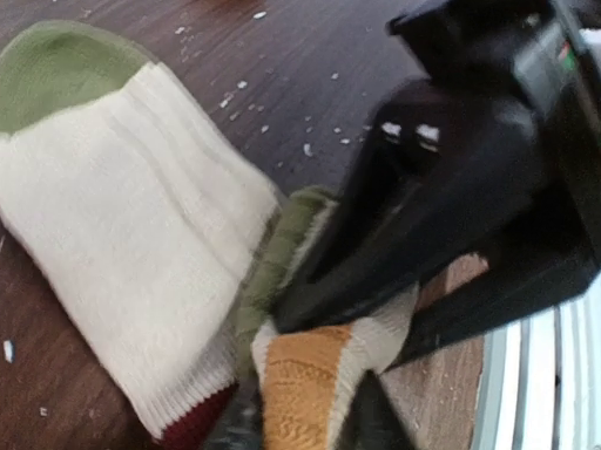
Question: Left or right: where is the white scrap at pixel column 6, row 345 relative to the jaws?
Answer: left

